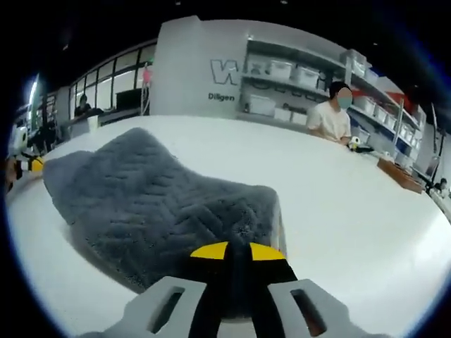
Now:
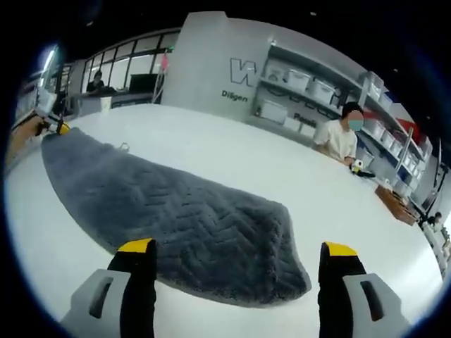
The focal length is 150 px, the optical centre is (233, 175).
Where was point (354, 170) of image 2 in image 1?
[351, 147]
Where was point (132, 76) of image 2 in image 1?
[118, 94]
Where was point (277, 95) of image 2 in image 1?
[262, 88]
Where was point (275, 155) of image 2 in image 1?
[266, 143]
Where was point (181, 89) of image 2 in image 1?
[167, 99]
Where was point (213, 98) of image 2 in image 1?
[199, 102]
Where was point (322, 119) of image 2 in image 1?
[311, 104]
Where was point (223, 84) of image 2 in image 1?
[208, 87]
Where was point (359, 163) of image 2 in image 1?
[355, 140]
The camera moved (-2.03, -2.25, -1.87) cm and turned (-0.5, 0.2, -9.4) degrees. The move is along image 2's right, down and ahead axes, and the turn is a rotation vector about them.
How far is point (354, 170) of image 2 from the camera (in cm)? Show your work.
Match in image 1: (351, 147)
Lens distortion: too large to triangulate
Depth ≈ 71.1 cm
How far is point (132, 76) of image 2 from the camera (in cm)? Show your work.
Match in image 1: (118, 94)
Lens distortion: too large to triangulate
Depth ≈ 254.1 cm
